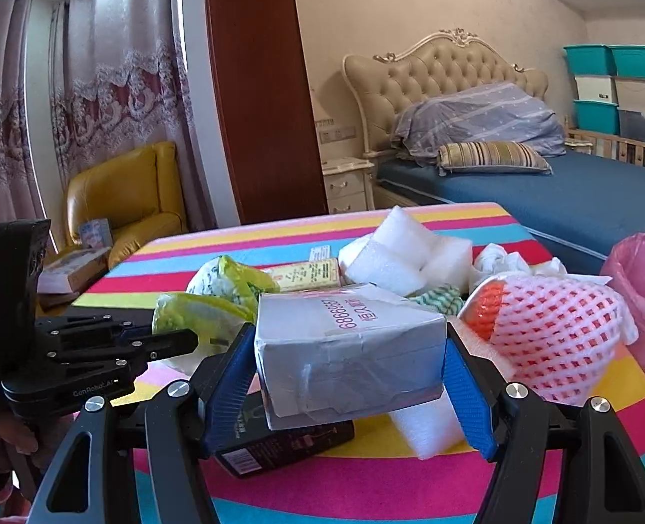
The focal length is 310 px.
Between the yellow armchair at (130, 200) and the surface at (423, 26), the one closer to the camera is the yellow armchair at (130, 200).
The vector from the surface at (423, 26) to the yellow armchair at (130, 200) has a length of two thousand three hundred ninety-one millimetres.
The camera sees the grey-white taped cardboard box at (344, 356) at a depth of one hundred two millimetres.
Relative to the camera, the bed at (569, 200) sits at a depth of seven hundred ninety-five millimetres.
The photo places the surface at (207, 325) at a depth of two hundred six millimetres.
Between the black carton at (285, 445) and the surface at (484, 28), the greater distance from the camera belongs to the surface at (484, 28).
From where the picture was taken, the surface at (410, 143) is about one thousand six hundred sixty-eight millimetres away.
